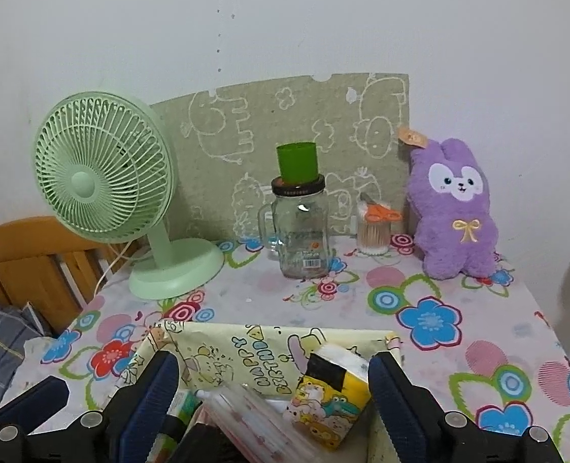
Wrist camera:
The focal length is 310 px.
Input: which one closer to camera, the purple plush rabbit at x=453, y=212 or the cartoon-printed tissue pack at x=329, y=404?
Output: the cartoon-printed tissue pack
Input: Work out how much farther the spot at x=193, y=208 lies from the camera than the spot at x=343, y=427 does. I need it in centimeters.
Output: 40.2 cm
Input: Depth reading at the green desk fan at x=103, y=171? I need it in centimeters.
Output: 31.5 cm
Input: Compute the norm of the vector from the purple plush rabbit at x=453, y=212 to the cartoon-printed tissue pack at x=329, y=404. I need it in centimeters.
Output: 32.6 cm
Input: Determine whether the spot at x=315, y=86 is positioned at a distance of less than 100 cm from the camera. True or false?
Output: true
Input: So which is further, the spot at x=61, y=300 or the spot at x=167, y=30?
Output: the spot at x=61, y=300
